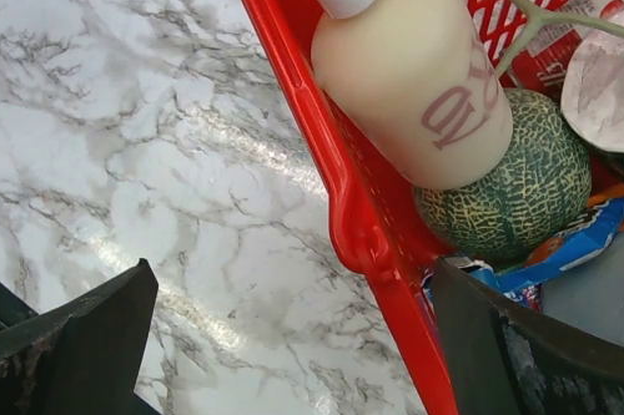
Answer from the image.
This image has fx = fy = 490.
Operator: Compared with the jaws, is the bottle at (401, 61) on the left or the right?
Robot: right
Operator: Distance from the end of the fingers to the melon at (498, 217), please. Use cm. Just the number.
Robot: 19.7
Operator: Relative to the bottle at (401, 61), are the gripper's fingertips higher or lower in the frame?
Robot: lower
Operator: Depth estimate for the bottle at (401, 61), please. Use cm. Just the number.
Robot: 20.9
